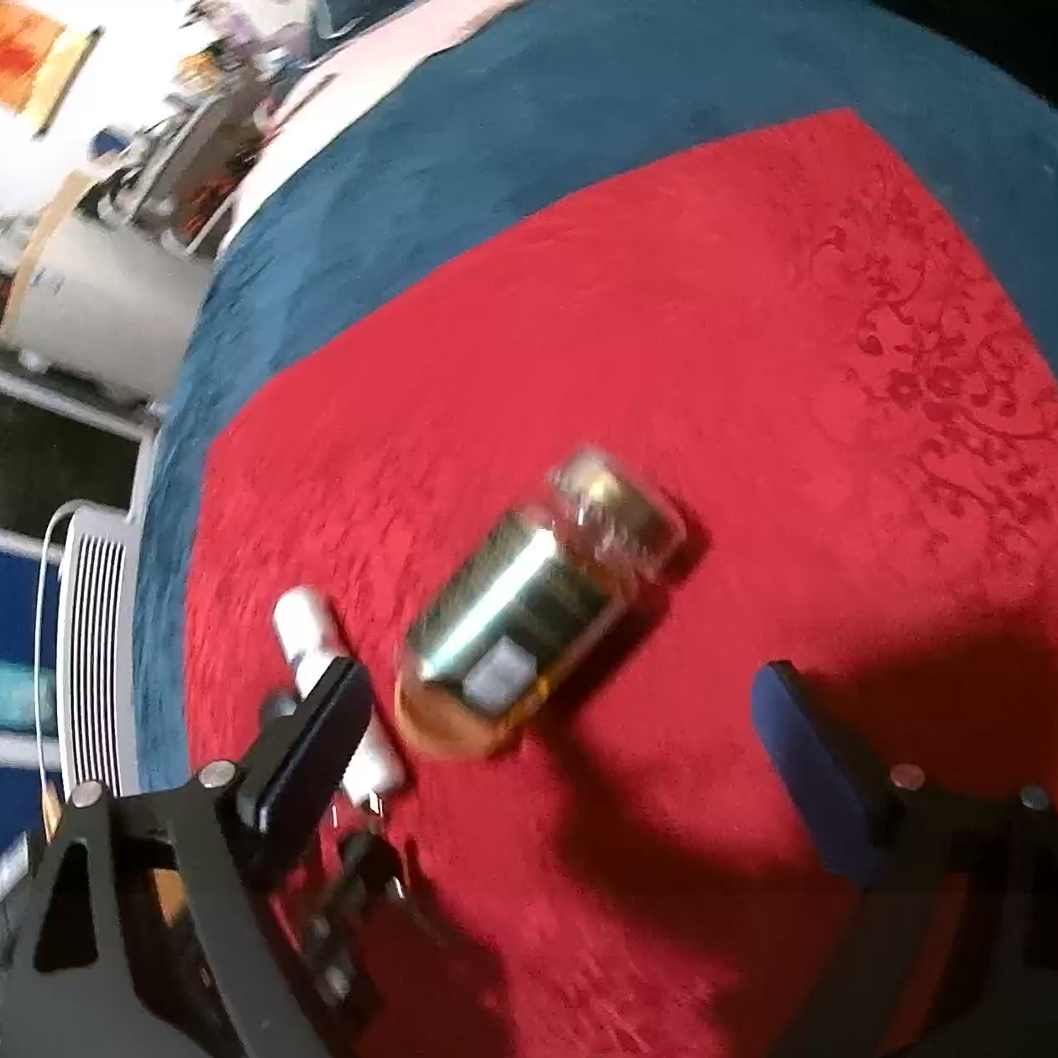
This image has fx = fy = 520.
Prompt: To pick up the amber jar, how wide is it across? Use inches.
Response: About 1.6 in.

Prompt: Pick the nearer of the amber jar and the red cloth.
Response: The amber jar.

